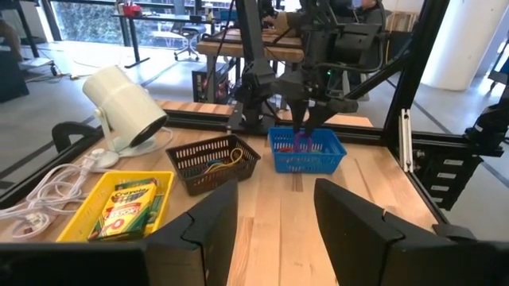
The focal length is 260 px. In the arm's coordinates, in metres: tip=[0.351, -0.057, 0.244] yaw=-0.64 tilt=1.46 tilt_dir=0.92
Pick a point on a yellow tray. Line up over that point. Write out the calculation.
Yellow tray: pixel (75, 233)
Where the gripper would land: below the picture
Gap right in the picture: about -0.236 m
Gap up in the picture: about 0.157 m
Picture right, in the arm's axes = (cos(yaw), sin(yaw)) = (cos(-0.64), sin(-0.64)) = (0.802, -0.597)
Picture up, in the arm's axes = (-sin(yaw), cos(yaw)) = (0.597, 0.802)
Move = gap right * picture right + gap up * picture up = -0.236 * (0.802, -0.597) + 0.157 * (0.597, 0.802) = (-0.096, 0.267) m
Target = tip + move = (0.351, -0.057) + (-0.096, 0.267) = (0.255, 0.210) m
Distance to move = sqrt((-0.096)^2 + 0.267^2) = 0.284 m
Lined up to begin with (within 0.02 m)? 0.284 >= 0.02, so no
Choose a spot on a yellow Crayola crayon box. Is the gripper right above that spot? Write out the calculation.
Yellow Crayola crayon box: pixel (121, 225)
Where the gripper would land: below the picture
Gap right in the picture: about -0.183 m
Gap up in the picture: about 0.173 m
Picture right, in the arm's axes = (cos(yaw), sin(yaw)) = (cos(-0.64), sin(-0.64)) = (0.802, -0.597)
Picture up, in the arm's axes = (-sin(yaw), cos(yaw)) = (0.597, 0.802)
Move = gap right * picture right + gap up * picture up = -0.183 * (0.802, -0.597) + 0.173 * (0.597, 0.802) = (-0.043, 0.248) m
Target = tip + move = (0.351, -0.057) + (-0.043, 0.248) = (0.308, 0.191) m
Distance to move = sqrt((-0.043)^2 + 0.248^2) = 0.252 m
Lined up (within 0.02 m)? 0.252 >= 0.02, so no
